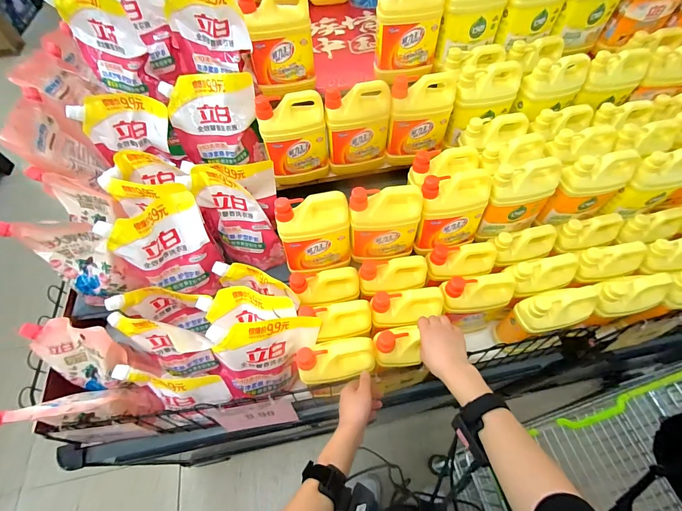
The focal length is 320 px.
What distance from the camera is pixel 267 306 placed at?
2.003ft

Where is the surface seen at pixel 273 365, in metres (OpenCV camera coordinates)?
(-0.131, 0.214, 0.628)

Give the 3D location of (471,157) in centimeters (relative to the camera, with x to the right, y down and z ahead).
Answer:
(28.0, -21.0, 69.2)

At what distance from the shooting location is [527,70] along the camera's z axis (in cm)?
75.4

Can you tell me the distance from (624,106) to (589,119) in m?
0.093

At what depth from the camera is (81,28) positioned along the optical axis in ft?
2.204

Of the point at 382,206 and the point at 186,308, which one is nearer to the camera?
the point at 382,206

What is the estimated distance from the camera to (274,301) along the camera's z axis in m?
0.604

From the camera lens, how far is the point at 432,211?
0.674 meters

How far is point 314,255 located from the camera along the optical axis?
0.691m

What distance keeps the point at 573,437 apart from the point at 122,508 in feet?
5.079

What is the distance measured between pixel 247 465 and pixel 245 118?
127.0 cm

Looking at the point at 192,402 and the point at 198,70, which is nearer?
the point at 192,402

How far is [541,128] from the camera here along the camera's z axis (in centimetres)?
76.0

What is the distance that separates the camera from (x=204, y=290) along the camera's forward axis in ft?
2.326

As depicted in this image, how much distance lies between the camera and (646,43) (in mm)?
832

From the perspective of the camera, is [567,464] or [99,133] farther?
[567,464]

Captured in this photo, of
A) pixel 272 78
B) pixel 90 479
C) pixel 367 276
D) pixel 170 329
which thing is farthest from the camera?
pixel 90 479

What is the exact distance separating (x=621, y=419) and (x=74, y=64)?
5.948 feet

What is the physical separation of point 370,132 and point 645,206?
671mm

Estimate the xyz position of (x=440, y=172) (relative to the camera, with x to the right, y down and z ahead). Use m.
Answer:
(0.213, -0.179, 0.697)

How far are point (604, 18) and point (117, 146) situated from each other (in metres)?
1.221

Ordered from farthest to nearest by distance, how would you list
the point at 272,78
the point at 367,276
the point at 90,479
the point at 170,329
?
the point at 90,479 → the point at 272,78 → the point at 367,276 → the point at 170,329
